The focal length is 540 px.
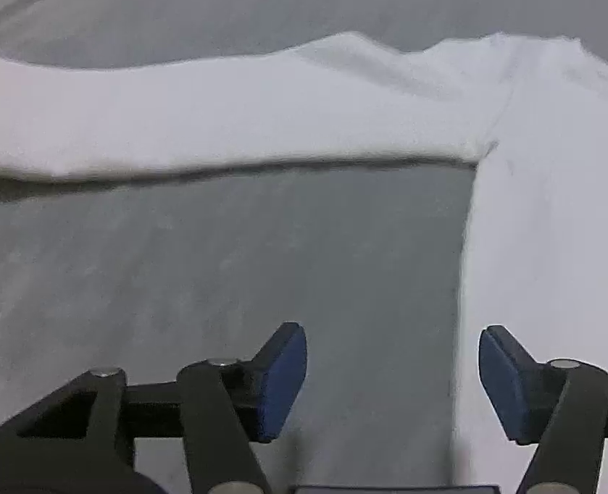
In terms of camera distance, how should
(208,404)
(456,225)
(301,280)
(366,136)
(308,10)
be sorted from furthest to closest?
1. (308,10)
2. (366,136)
3. (456,225)
4. (301,280)
5. (208,404)

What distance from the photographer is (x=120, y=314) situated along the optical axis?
0.730ft

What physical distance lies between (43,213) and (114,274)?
5.7 cm

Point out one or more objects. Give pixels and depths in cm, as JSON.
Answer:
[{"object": "grey bed", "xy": [171, 259], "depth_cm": 24.2}]

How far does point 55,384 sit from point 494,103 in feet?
0.969

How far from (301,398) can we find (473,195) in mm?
143

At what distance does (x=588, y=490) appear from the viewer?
5.8 centimetres

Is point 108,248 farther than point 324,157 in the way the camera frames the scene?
No

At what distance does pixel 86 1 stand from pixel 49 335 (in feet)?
0.964

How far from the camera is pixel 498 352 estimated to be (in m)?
0.121

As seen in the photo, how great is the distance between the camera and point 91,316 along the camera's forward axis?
0.220 meters

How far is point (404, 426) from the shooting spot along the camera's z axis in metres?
0.202

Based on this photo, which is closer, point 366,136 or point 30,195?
point 30,195

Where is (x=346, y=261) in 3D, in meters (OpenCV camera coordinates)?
(0.020, 0.007, 0.250)

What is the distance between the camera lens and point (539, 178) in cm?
29.1

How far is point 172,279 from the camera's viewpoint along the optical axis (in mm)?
235

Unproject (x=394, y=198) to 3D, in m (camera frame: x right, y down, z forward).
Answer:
(0.047, -0.025, 0.278)

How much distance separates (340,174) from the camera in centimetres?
28.6
